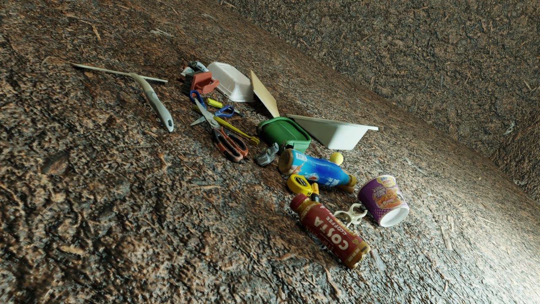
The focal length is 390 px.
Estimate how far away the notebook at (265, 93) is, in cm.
128.4
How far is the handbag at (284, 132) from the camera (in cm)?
105.6
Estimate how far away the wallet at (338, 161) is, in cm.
107.1
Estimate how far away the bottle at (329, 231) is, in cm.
76.6
